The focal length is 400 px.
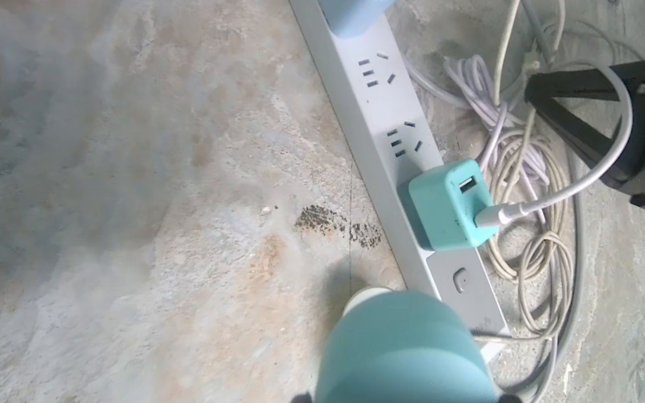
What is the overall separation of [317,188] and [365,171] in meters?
0.031

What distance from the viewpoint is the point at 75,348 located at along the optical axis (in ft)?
0.665

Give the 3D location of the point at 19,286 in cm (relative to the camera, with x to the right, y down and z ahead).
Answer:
(-12.5, 3.3, 20.0)

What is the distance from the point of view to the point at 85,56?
0.712 feet

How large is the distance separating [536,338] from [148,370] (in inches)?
10.27

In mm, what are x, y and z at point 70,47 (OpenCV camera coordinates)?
(-117, -70, 216)

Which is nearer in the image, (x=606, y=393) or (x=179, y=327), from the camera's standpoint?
(x=179, y=327)

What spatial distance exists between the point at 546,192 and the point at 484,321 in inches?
5.51

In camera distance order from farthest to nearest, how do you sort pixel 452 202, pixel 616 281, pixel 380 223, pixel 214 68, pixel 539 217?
pixel 616 281
pixel 539 217
pixel 380 223
pixel 214 68
pixel 452 202

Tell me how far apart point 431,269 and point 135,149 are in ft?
0.552

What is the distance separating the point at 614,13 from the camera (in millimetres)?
389

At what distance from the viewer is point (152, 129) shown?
0.222 metres

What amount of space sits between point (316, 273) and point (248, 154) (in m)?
0.075

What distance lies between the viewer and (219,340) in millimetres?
221

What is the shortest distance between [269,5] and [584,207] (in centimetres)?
31.1

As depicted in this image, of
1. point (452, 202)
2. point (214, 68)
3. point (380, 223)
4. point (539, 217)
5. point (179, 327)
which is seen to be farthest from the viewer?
point (539, 217)

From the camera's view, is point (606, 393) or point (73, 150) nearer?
point (73, 150)

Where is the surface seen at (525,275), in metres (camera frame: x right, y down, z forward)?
(0.163, 0.056, 0.298)

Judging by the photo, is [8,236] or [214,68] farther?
[214,68]

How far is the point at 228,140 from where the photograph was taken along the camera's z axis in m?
0.234

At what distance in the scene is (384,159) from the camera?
0.233m

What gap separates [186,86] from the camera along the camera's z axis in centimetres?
23.0

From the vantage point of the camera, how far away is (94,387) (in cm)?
20.3
